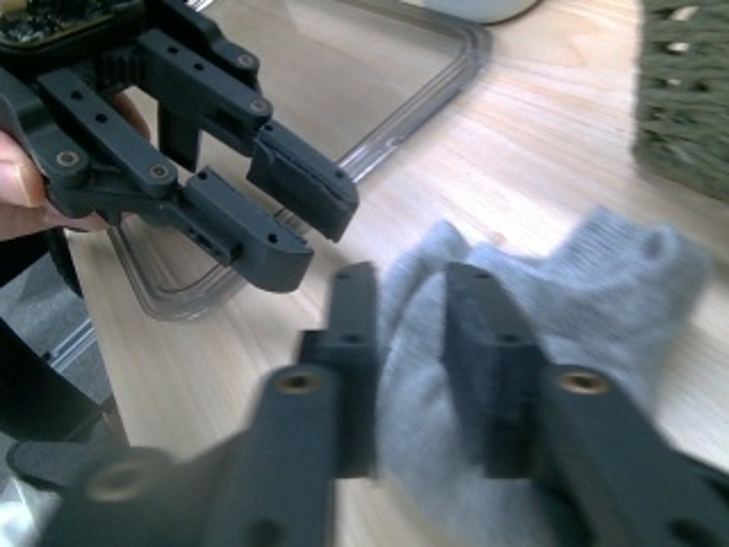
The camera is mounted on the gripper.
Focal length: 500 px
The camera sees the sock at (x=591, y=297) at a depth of 12.2 centimeters.
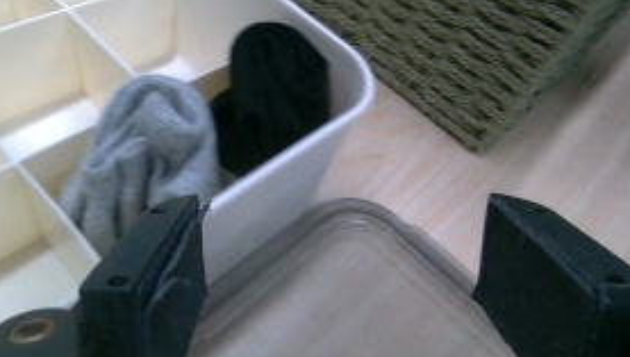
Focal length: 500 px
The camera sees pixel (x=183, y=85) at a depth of 16.2 centimeters.
